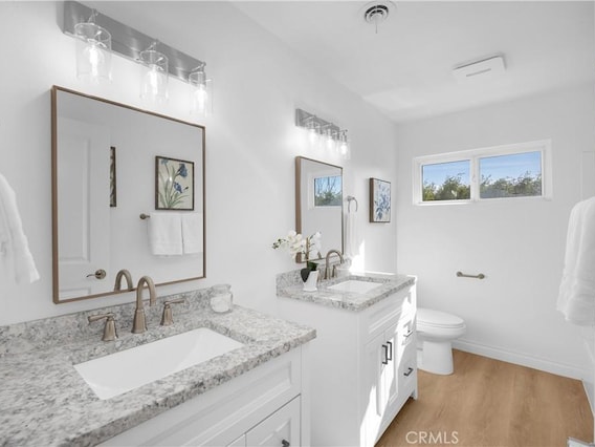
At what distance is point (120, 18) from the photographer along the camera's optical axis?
1252 millimetres

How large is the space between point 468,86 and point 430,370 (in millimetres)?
2522

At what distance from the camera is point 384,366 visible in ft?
6.35

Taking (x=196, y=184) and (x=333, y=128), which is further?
(x=333, y=128)

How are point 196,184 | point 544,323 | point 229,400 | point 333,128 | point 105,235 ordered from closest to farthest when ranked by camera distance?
point 229,400 < point 105,235 < point 196,184 < point 333,128 < point 544,323

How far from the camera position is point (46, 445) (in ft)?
1.91

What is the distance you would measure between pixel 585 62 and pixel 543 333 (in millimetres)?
2270

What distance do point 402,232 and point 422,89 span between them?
1.57m

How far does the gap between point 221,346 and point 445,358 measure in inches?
93.7

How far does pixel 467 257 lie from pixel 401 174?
1147mm

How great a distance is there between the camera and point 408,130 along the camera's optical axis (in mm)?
3656

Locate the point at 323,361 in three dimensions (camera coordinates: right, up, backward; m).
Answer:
(0.15, -0.80, -1.81)

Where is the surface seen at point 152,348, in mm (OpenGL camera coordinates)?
(-546, -470, -1157)

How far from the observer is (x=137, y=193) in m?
1.28

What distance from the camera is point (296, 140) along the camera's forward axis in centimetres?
215

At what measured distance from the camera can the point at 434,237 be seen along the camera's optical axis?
3470mm

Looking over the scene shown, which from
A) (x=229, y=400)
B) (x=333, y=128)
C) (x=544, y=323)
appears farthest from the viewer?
(x=544, y=323)

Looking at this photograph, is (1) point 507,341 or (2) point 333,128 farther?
(1) point 507,341

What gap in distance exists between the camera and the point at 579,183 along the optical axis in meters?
2.75

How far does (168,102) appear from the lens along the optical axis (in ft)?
4.61

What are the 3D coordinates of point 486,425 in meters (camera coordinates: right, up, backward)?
(1.26, -1.35, -2.11)

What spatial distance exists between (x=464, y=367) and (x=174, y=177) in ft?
9.98

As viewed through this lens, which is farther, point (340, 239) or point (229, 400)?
point (340, 239)
